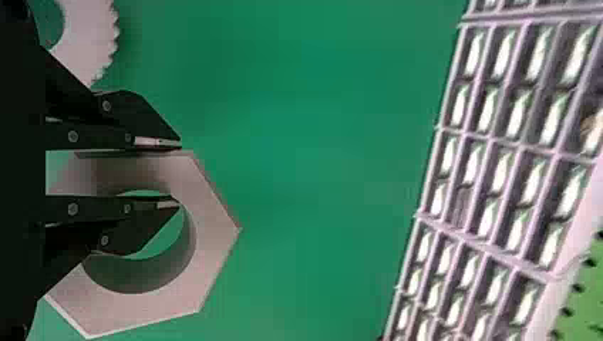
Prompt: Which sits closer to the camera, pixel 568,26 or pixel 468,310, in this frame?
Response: pixel 568,26

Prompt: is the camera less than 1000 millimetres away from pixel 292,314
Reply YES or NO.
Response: YES.

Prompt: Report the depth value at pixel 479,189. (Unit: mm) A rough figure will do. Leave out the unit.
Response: 473

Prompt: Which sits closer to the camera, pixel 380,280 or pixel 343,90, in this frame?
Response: pixel 343,90

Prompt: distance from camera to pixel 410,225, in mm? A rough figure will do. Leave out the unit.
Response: 582

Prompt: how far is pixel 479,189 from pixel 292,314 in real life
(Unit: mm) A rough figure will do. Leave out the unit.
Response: 364

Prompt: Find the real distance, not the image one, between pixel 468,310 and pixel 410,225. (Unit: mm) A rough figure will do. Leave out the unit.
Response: 166

